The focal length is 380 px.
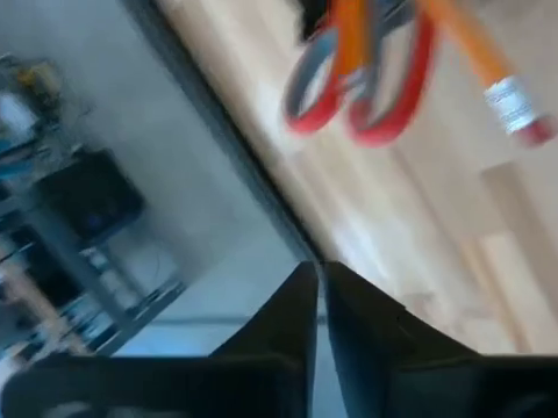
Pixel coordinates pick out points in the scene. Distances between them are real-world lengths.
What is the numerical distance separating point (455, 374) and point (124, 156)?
2.699 meters

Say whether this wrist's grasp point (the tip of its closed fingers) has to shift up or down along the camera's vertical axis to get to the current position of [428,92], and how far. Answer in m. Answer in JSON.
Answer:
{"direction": "up", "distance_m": 0.100}

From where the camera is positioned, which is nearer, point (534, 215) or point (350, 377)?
point (350, 377)

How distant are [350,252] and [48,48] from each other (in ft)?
8.928

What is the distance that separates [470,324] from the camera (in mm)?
338

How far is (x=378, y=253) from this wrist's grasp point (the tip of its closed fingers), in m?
0.267

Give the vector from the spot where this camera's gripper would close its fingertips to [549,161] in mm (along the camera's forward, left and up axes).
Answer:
(123, -159, 50)

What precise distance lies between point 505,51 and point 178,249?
2.683 metres

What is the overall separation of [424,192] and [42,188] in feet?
8.260

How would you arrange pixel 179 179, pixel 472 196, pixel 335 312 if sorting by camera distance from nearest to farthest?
1. pixel 335 312
2. pixel 472 196
3. pixel 179 179

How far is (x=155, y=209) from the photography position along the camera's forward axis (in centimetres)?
262.9

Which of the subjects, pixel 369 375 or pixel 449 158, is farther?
pixel 449 158

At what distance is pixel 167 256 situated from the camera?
291.3 centimetres

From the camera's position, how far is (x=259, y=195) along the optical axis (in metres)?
0.402

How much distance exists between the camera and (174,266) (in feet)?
9.613

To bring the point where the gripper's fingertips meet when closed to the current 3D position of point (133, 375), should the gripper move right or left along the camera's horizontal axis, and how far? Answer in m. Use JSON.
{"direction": "left", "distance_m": 0.026}

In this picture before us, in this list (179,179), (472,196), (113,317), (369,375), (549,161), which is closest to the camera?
(369,375)

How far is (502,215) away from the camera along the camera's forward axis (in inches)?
10.56

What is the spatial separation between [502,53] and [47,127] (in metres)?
3.132

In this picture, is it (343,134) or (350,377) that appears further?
(343,134)

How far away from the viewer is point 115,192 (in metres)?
2.539

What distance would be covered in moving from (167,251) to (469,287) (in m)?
2.747

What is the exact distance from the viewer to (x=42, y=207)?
226.3 centimetres

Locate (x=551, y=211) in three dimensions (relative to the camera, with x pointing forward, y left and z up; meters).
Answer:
(0.247, -0.183, -0.002)

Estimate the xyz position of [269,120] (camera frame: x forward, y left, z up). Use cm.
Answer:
(35.9, 0.9, 8.4)

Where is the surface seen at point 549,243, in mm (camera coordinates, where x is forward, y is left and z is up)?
(258, -190, -24)

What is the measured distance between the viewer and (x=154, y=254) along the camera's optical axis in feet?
9.945
